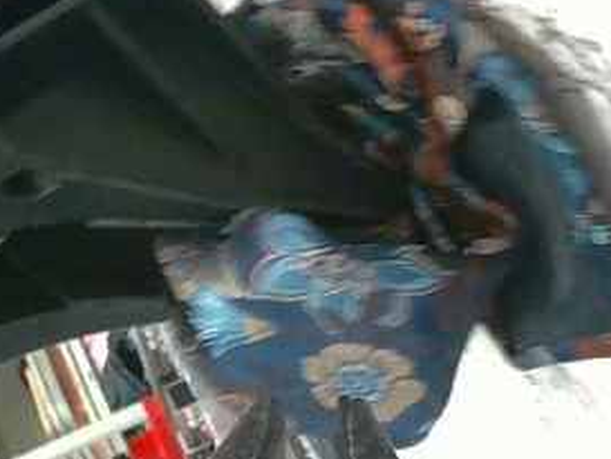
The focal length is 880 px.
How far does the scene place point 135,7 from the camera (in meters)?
0.204

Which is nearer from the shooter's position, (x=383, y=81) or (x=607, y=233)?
(x=607, y=233)

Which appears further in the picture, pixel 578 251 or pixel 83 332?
pixel 83 332

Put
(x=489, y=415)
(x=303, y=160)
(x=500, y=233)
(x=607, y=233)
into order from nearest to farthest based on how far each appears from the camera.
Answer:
(x=607, y=233), (x=500, y=233), (x=303, y=160), (x=489, y=415)

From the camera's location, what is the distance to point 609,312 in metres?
0.157

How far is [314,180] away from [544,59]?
60 millimetres

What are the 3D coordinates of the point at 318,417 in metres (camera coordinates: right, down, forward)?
(0.003, 0.041, 0.189)

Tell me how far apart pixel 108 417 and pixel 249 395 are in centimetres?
215.2

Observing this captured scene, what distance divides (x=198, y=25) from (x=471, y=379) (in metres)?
0.121

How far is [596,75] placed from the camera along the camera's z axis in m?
0.145

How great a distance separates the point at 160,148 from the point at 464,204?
0.066m

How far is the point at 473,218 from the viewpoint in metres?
0.184

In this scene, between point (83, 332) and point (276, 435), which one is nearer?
point (276, 435)

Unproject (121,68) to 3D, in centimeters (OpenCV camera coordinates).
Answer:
(-4.0, -3.5, 19.8)

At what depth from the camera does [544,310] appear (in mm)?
175

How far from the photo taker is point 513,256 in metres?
0.176

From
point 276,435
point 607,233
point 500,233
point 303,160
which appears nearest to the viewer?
point 276,435

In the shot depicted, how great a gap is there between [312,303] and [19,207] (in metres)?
0.061

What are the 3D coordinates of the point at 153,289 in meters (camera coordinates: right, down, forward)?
(-0.036, 0.015, 0.211)

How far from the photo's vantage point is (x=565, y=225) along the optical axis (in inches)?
6.20

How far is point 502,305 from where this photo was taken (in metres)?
0.192

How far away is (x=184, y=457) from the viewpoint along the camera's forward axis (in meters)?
1.157

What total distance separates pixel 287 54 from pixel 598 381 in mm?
101
